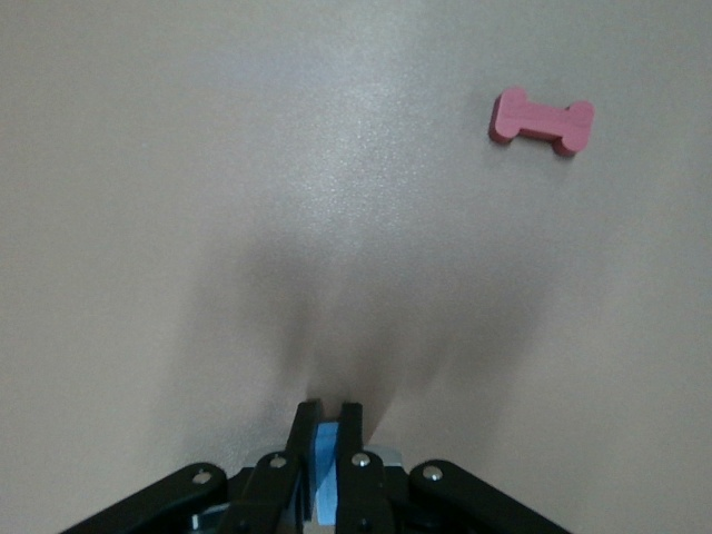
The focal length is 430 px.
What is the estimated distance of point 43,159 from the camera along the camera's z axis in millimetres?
153

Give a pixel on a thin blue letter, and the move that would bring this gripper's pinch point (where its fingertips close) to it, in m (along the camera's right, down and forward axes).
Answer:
(324, 467), offset (0.000, 0.005, -0.025)

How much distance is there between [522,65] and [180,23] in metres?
0.12

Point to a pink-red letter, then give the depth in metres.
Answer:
(542, 120), 0.144 metres

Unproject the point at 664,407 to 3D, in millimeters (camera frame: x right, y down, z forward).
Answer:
(113, 51, 158)

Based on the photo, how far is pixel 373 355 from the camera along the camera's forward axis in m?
0.16

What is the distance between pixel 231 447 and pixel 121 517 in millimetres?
66

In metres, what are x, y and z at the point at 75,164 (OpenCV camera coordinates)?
(-0.101, -0.037, 0.153)

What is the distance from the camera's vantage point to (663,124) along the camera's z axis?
0.496 ft

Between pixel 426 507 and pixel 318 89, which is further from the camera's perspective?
pixel 318 89

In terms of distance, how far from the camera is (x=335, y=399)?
0.16 meters

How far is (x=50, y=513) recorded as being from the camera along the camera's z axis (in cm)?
16.1

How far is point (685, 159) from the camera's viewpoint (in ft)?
0.50

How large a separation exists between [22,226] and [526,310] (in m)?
0.18

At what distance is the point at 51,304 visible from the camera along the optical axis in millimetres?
156

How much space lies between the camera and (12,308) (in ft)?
0.51

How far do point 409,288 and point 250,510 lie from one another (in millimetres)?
89

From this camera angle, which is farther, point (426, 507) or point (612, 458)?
point (612, 458)
